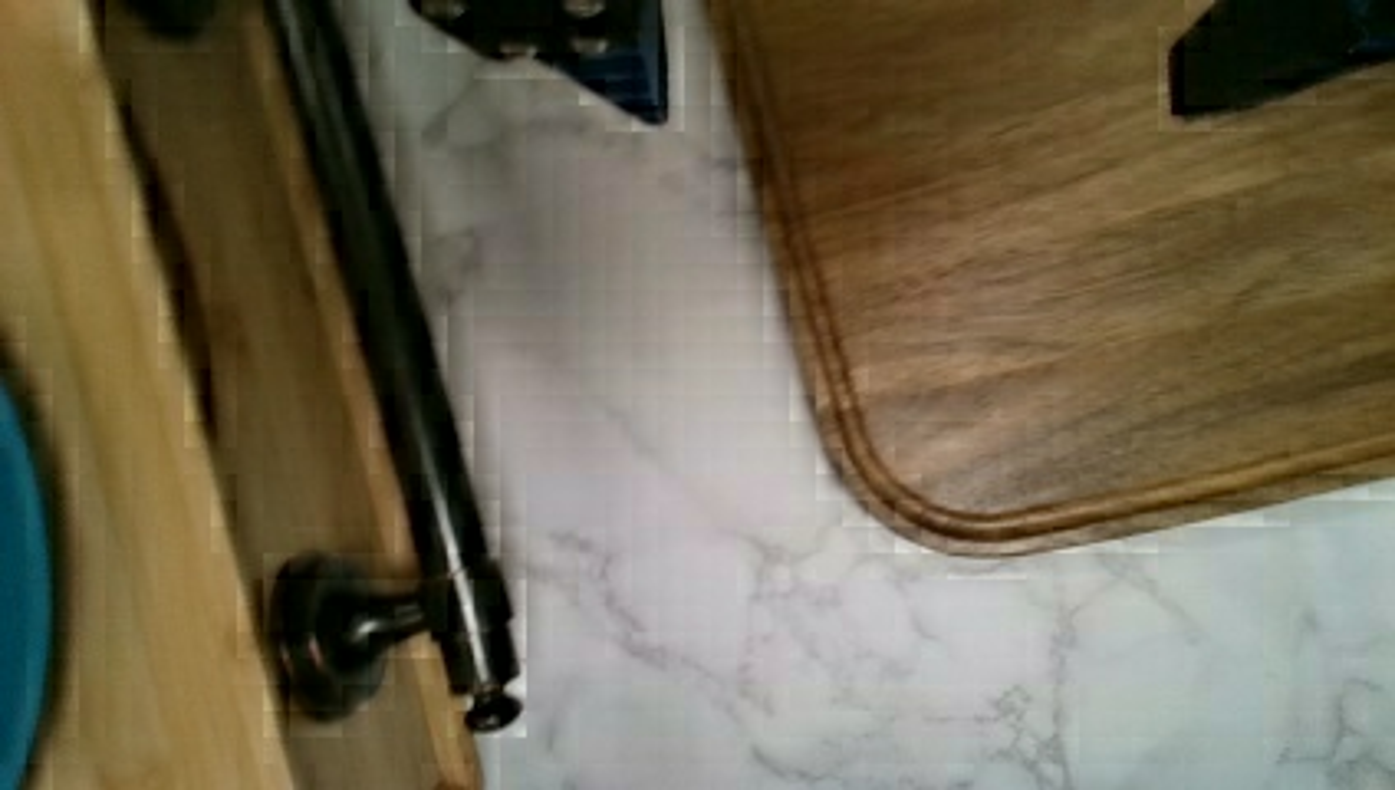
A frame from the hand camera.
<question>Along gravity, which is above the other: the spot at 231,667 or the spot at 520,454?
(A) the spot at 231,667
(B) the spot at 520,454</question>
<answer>A</answer>
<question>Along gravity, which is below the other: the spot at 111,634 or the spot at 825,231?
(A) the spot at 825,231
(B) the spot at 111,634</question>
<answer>A</answer>
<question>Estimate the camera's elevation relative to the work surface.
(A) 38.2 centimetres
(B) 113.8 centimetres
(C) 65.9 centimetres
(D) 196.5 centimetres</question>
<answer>A</answer>
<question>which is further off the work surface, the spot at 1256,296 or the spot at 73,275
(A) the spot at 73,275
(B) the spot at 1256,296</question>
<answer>A</answer>
